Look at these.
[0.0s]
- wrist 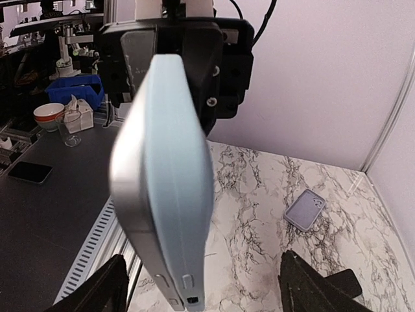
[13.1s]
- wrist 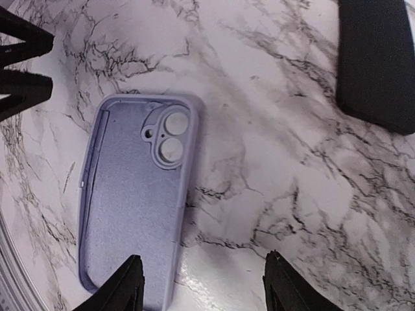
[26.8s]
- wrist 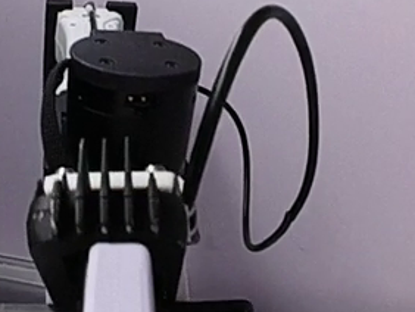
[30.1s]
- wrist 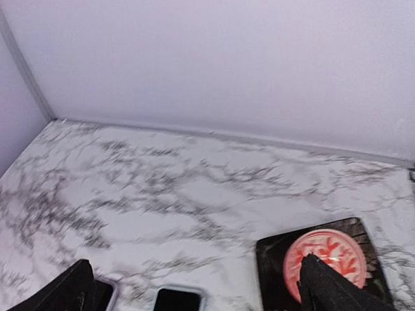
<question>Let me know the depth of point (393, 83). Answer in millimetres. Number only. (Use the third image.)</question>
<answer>696</answer>
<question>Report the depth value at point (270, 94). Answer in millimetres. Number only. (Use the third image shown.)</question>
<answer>706</answer>
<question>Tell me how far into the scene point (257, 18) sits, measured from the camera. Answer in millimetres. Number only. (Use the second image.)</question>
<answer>145</answer>
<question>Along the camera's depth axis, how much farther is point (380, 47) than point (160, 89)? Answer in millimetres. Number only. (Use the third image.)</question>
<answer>489</answer>
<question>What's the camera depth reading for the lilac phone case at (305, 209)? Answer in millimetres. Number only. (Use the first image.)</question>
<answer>538</answer>
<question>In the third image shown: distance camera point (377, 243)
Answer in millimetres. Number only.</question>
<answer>769</answer>
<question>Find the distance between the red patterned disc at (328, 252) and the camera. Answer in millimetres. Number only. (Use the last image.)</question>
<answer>307</answer>
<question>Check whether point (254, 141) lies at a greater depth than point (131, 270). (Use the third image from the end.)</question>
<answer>yep</answer>
